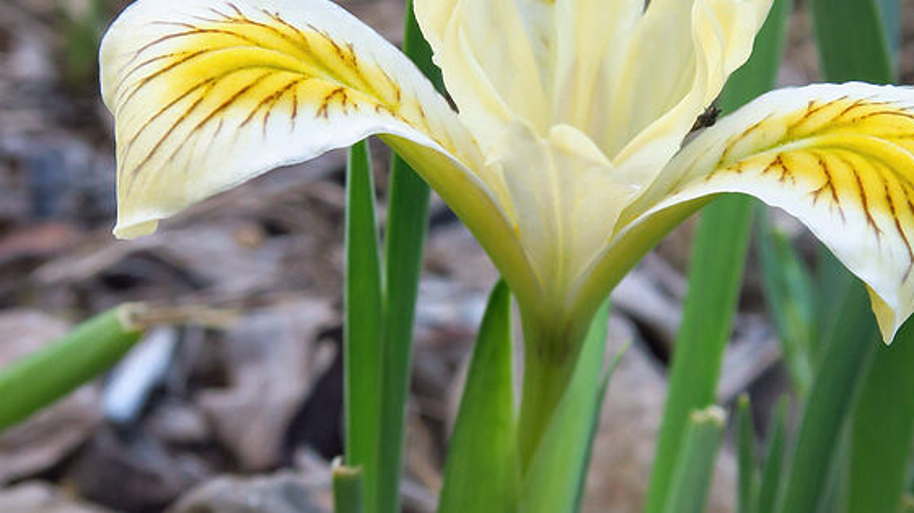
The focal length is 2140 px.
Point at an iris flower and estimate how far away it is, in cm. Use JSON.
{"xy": [558, 51], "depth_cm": 18.2}
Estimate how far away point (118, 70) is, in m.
0.160
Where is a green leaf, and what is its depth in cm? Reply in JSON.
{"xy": [362, 484], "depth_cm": 18.5}
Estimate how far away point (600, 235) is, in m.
0.171
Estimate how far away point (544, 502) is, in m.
0.190
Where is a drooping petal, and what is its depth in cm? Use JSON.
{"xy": [272, 101], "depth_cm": 16.1}
